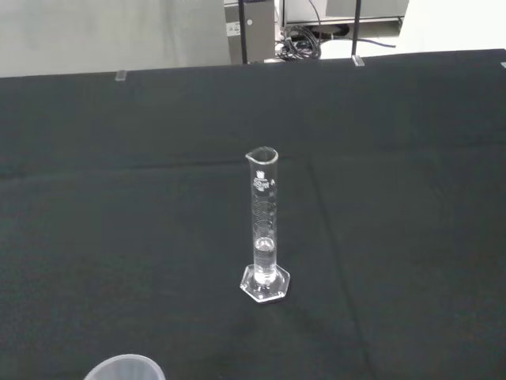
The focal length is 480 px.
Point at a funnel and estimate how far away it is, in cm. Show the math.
Location: (122, 368)
Endpoints: (95, 366), (160, 366)
Apparent span = 160 - 95 = 65 px
Actual span ≈ 5.0 cm
Depth = focal length × actual span / apparent span = 480 × 5.0 / 65 = 36.9 cm
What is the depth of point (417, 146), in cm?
80.2
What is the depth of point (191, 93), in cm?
95.0
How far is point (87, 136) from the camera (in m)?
0.844
